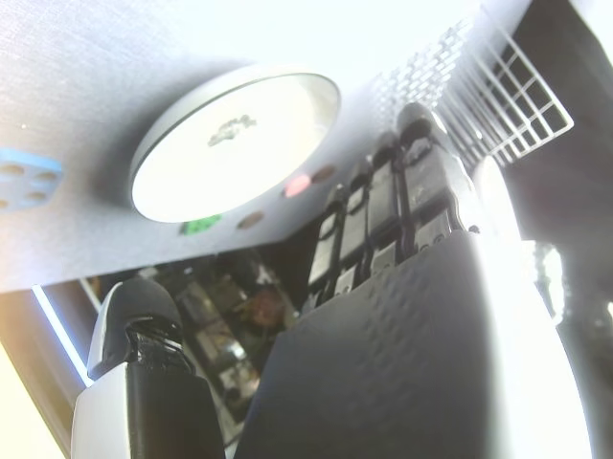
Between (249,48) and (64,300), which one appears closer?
(249,48)

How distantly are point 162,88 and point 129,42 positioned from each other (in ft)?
0.120

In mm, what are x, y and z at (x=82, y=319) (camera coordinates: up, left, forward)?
(-136, 438, 557)

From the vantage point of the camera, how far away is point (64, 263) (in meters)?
0.296

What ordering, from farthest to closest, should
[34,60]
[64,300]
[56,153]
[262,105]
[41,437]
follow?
[64,300] > [41,437] > [262,105] > [56,153] > [34,60]

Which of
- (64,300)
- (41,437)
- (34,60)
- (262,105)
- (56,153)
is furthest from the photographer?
(64,300)

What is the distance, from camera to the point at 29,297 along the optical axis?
0.508 metres

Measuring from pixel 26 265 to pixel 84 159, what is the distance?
13.8cm

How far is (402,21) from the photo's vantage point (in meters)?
0.275

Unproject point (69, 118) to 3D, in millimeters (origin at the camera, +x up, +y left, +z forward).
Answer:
(66, 136, 163)

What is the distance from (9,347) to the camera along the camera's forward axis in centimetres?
45.0

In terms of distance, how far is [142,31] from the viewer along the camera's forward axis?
0.145 m

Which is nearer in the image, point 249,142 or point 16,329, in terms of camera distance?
point 249,142

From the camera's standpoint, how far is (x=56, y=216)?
0.747 feet

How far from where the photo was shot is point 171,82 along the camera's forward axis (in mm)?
183

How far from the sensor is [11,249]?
0.227 meters

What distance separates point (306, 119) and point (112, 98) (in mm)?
147

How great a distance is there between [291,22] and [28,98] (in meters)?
0.148

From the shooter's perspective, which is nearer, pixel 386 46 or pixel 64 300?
pixel 386 46

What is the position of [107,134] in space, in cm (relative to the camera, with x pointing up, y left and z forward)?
(6.6, 13.3, 18.9)

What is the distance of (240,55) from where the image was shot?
197mm

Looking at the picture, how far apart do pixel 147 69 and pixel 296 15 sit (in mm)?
96

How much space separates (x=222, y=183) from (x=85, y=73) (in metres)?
0.153
